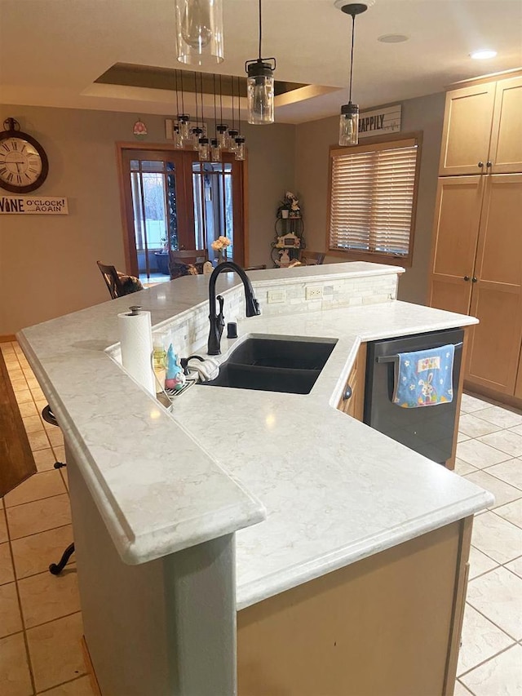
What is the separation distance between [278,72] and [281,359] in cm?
261

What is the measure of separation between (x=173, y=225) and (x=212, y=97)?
152 centimetres

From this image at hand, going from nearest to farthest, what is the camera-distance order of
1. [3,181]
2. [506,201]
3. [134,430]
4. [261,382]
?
[134,430] → [261,382] → [506,201] → [3,181]

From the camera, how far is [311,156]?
6.58m

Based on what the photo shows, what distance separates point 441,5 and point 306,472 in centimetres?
259

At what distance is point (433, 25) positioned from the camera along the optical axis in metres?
2.90

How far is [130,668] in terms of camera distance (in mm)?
1049

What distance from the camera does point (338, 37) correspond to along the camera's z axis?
311cm

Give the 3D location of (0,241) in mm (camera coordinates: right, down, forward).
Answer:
(-2788, -1143, 5461)

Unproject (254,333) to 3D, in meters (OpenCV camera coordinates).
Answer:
(-0.03, -0.07, 2.52)

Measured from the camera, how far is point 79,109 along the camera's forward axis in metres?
5.50

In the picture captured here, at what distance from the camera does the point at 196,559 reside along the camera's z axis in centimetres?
70

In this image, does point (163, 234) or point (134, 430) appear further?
point (163, 234)

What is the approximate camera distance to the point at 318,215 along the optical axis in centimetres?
663

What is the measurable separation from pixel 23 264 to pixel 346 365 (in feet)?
15.7

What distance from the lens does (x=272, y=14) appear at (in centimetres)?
273

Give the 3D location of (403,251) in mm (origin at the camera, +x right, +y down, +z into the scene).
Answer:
(1494, -1011, 5359)

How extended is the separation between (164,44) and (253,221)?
356 cm

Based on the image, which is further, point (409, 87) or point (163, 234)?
point (163, 234)

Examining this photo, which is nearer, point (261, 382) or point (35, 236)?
point (261, 382)

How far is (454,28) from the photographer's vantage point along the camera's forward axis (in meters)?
2.95

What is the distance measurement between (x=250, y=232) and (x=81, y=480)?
582 cm

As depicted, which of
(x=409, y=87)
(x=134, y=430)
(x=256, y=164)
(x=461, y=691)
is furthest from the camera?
(x=256, y=164)
